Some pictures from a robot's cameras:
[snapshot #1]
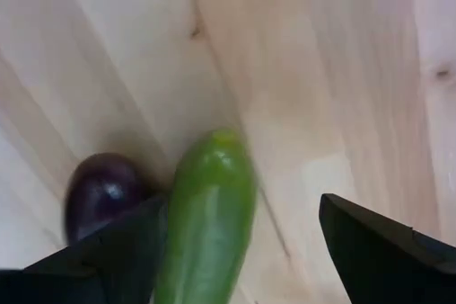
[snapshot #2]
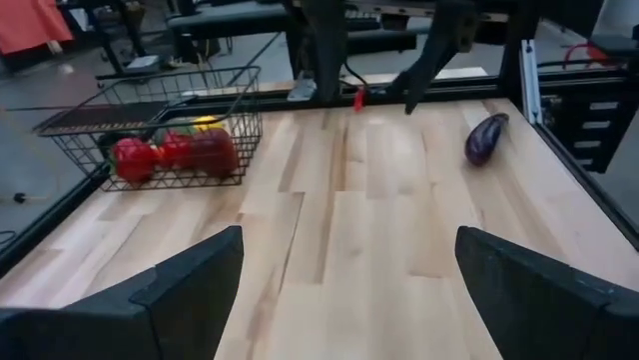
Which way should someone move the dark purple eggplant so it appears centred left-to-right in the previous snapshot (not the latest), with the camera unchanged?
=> right
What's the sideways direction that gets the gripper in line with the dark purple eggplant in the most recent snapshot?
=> right
